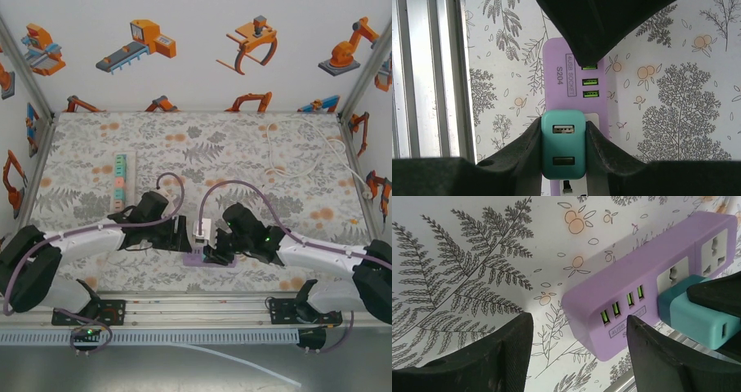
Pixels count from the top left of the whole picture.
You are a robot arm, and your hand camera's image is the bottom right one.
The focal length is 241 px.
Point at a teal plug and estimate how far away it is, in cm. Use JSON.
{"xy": [689, 318], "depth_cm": 15.2}
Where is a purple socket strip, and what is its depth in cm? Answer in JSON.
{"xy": [640, 287], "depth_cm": 16.4}
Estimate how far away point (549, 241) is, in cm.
14.7
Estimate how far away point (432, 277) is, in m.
0.120
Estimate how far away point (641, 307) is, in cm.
16.8
